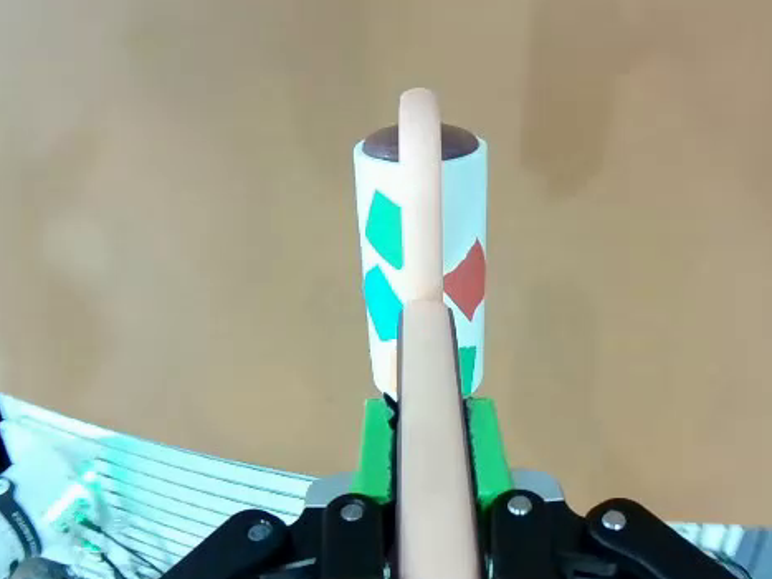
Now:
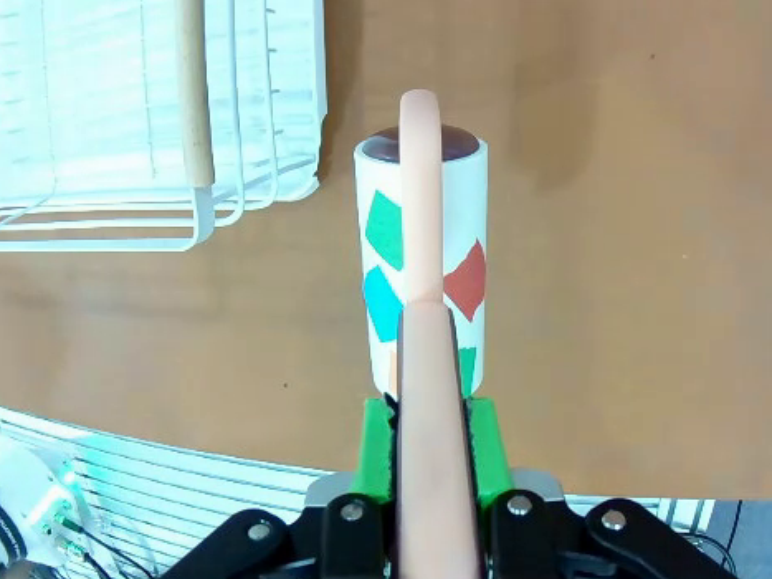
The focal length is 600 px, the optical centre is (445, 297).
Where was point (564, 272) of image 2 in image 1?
[616, 298]
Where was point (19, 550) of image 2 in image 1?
[34, 547]
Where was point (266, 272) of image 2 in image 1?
[313, 284]
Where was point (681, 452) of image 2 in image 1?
[718, 480]
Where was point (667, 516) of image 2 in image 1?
[693, 540]
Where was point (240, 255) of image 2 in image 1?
[286, 266]
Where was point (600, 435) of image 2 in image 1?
[640, 461]
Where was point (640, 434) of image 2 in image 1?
[679, 461]
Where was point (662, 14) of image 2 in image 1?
[726, 45]
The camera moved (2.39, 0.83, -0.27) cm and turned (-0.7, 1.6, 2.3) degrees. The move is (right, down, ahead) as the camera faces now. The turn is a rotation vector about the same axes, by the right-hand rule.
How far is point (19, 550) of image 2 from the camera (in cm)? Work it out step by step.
In image 1: (34, 547)
Lens distortion: too large to triangulate
Depth ~ 64.8 cm
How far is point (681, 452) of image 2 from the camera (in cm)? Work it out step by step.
In image 1: (718, 480)
Lens distortion: too large to triangulate
Depth ~ 43.4 cm
